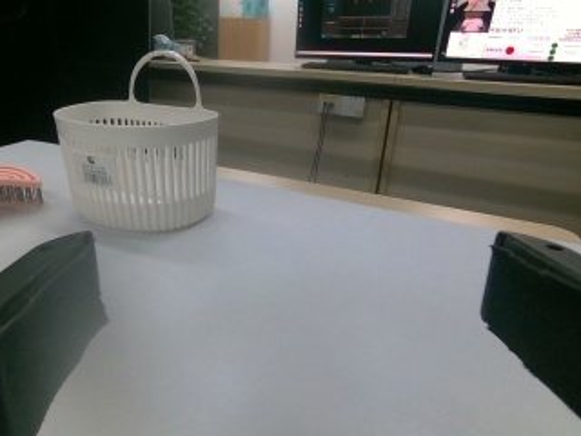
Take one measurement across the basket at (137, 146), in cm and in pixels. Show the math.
True span ≈ 14.1 cm
Opposite edges: (66, 162), (216, 128)
Apparent span = sqrt((216 - 66)^2 + (162 - 128)^2) = 154 px
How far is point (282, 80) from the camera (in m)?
1.55
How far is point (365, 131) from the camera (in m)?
1.49
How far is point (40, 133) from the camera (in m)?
1.22
